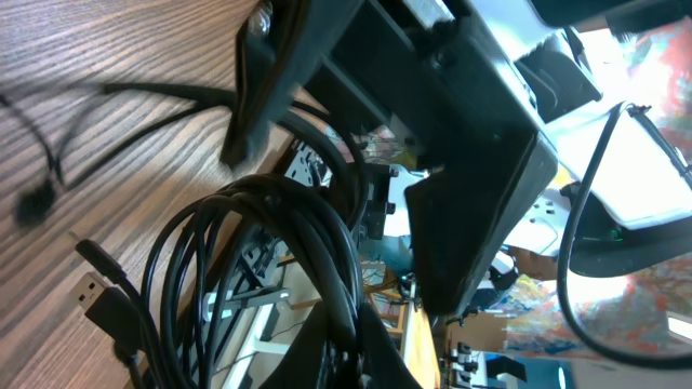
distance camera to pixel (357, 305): 87 mm
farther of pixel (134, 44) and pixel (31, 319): pixel (134, 44)
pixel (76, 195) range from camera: 239 mm
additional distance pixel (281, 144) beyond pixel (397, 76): 375 mm
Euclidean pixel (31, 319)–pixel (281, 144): 345 mm
